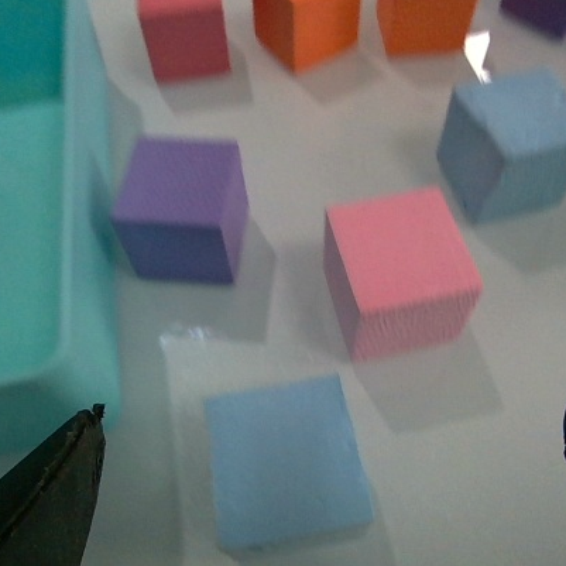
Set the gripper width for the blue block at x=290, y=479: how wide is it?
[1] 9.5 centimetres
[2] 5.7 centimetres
2
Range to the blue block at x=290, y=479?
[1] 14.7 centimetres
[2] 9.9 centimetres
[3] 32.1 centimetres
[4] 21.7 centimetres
4
